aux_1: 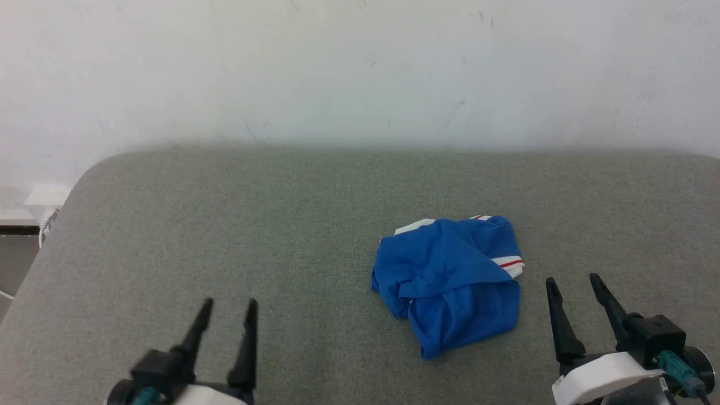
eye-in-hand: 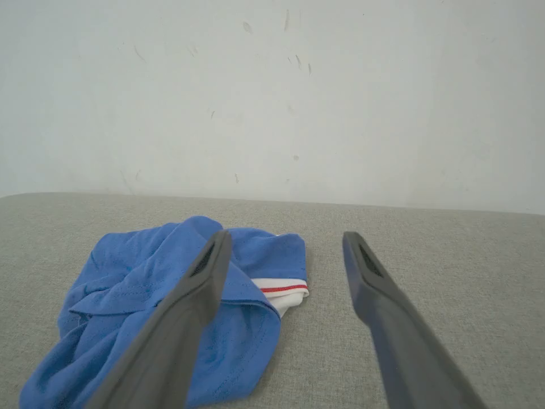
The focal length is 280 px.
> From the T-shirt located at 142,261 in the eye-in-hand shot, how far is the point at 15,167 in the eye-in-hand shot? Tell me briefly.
717mm
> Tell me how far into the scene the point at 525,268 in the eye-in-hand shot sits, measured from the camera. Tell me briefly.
About 285mm.
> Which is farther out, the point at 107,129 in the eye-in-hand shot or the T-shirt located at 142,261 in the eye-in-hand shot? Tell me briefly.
Farther: the point at 107,129 in the eye-in-hand shot
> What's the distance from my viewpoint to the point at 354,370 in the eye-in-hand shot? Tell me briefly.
Maybe 199mm.
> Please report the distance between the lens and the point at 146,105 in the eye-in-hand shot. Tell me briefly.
Its depth is about 545mm.
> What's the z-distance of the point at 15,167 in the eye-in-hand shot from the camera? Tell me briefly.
I'd say 704mm.
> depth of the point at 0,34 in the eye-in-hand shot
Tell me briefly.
About 534mm from the camera.
